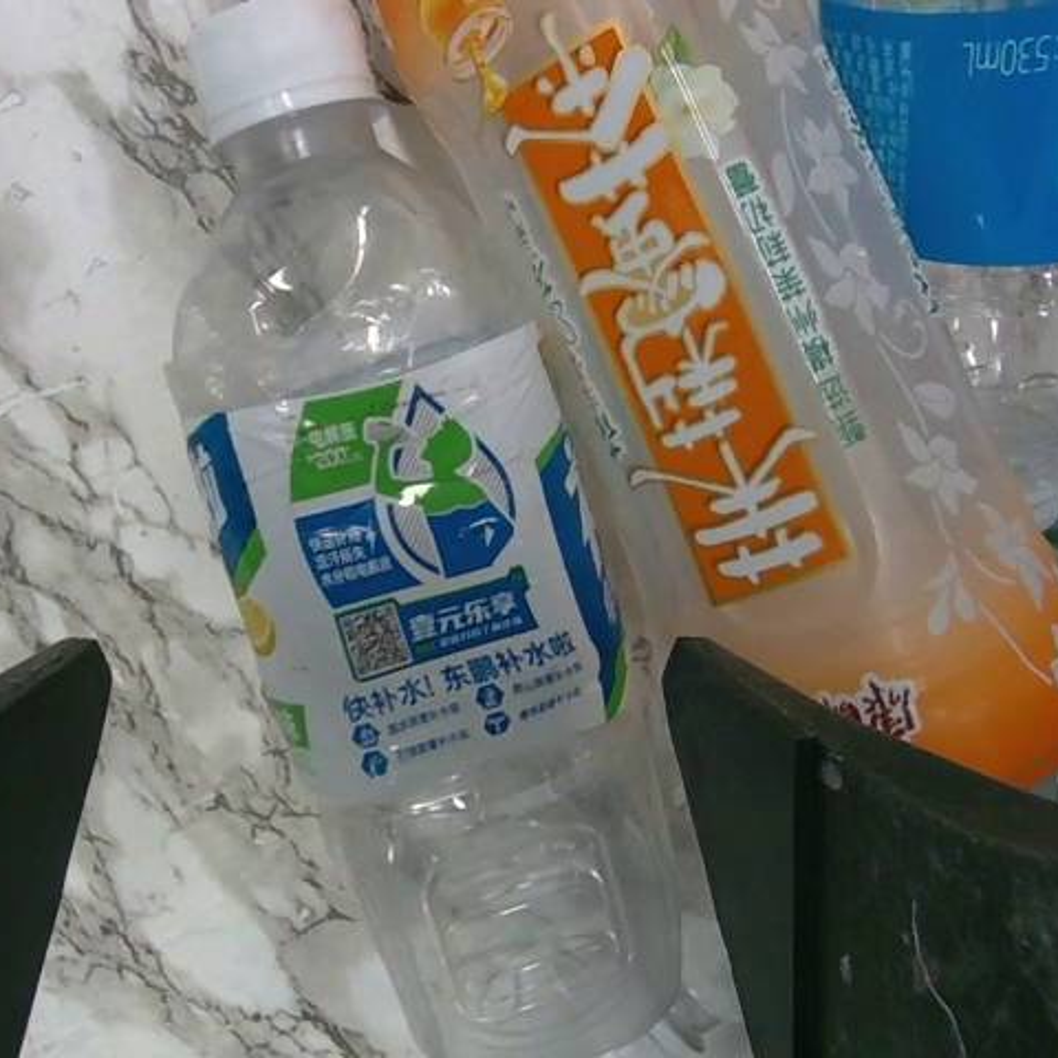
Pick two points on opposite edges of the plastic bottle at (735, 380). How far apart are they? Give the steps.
Physical size ≈ 5.3 cm
Endpoints: (601, 441), (927, 295)
Apparent size = √((927 − 601)² + (441 − 295)²) = 357 px
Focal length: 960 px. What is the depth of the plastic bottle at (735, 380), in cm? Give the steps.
Distance = focal length × physical size / apparent size = 960 × 5.3 / 357 = 14.3 cm
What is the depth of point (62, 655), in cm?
13.4
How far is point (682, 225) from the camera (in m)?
0.136
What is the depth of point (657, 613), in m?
0.156
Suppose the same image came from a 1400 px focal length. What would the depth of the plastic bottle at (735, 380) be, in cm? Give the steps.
Distance = focal length × physical size / apparent size = 1400 × 5.3 / 357 = 20.8 cm
